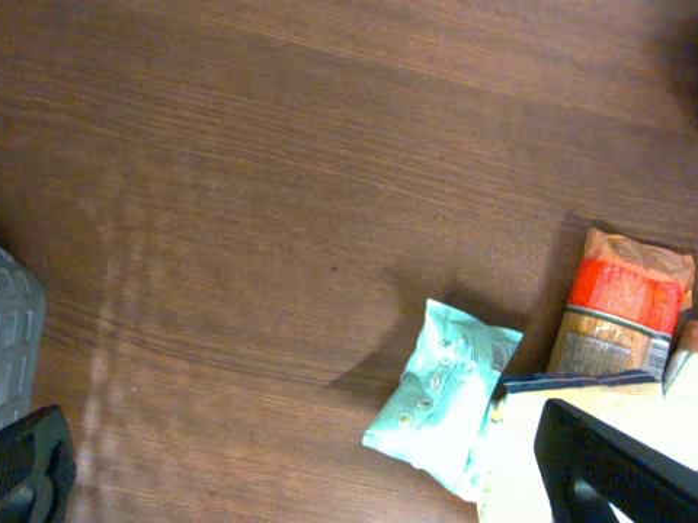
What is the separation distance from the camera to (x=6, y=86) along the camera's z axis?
34.9cm

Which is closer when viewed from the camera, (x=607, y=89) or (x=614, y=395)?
(x=614, y=395)

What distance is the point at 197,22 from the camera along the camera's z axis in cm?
37.4

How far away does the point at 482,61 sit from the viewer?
0.41m

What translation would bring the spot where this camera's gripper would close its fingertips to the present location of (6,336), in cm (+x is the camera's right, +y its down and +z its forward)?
(-20.9, 1.4, 18.6)

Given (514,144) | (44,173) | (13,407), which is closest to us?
(13,407)

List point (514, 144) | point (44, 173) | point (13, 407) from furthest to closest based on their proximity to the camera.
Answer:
point (514, 144)
point (44, 173)
point (13, 407)

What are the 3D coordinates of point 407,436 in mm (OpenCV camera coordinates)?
(41, 125, 340)

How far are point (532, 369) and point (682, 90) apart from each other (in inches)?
10.80

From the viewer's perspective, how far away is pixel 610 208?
0.42 meters

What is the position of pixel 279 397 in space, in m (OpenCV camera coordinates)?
(-0.055, 0.107, 0.368)

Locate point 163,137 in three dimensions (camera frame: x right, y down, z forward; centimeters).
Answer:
(-14.8, -9.9, 36.5)

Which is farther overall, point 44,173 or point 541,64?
point 541,64

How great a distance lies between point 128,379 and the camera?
0.35 metres

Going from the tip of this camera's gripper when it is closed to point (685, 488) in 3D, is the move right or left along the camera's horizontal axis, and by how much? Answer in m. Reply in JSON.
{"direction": "right", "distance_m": 0.054}

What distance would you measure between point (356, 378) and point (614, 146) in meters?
0.29

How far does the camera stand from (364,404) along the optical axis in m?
0.38

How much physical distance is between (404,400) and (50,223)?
306 millimetres

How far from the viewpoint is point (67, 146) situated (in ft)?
1.16

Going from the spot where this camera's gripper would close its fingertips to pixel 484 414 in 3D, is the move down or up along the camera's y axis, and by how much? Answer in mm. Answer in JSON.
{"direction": "down", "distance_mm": 72}

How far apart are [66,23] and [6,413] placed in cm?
30.1

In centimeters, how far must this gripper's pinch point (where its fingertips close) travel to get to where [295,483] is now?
30.8

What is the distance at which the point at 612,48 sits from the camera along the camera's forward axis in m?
0.42

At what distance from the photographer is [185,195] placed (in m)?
0.36

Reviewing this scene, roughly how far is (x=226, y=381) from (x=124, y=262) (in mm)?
123

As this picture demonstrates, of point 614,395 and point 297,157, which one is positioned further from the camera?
point 297,157

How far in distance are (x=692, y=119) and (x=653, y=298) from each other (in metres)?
0.17
